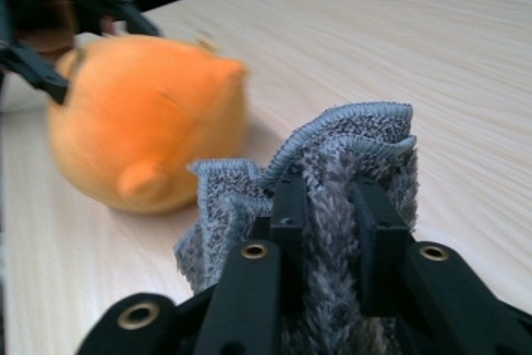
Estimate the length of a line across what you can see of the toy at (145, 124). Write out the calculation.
Real size ≈ 12.0 cm
Endpoints: (48, 108), (242, 140)
Size in the image = √((242 - 48)² + (140 - 108)²) = 197 px
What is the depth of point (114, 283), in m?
0.194
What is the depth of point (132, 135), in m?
0.183
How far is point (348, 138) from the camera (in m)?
0.095
